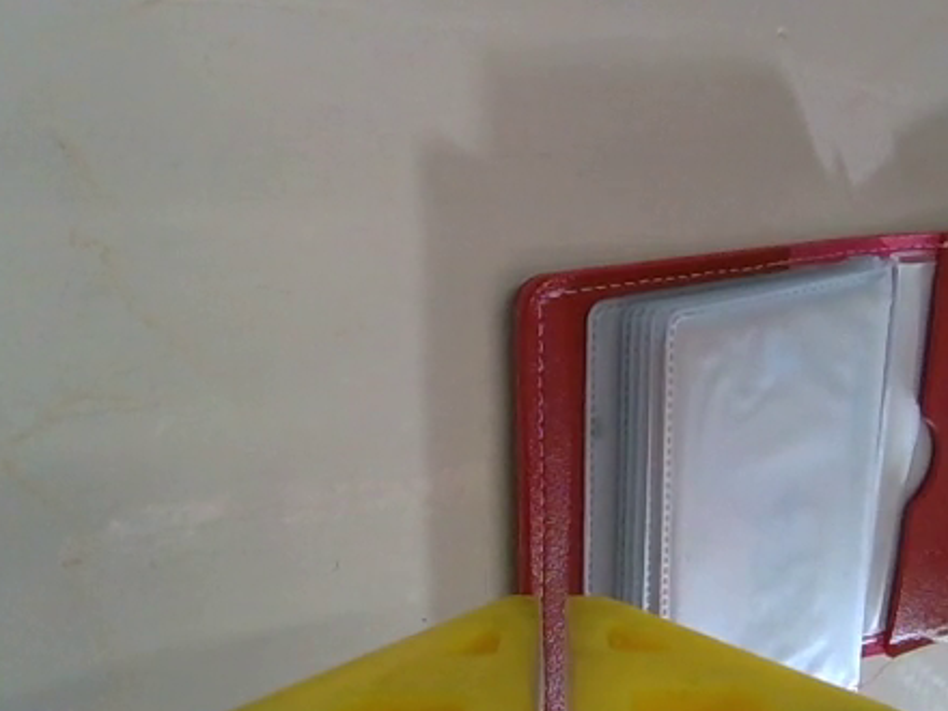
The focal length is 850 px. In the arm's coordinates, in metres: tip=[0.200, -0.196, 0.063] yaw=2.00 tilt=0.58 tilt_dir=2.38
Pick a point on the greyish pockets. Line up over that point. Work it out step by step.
Greyish pockets: at (776, 455)
Where the gripper would land: (398, 487)
Error right in the picture ~ 0.067 m
Error up in the picture ~ -0.005 m (as if seen from straight overhead; perspective puts the point's pixel above the landing spot)
Picture right, in the arm's axes = (cos(yaw), sin(yaw)) = (cos(2.00), sin(2.00)) = (-0.416, 0.909)
Picture up, in the arm's axes = (-sin(yaw), cos(yaw)) = (-0.909, -0.416)
Move = error right * picture right + error up * picture up = 0.067 * (-0.416, 0.909) + (-0.005) * (-0.909, -0.416) = (-0.023, 0.063) m
Goal = tip + move = (0.200, -0.196) + (-0.023, 0.063) = (0.177, -0.133) m
Distance to move = sqrt((-0.023)**2 + 0.063**2) = 0.067 m
Lined up already (within 0.02 m)? 0.067 >= 0.02, so no
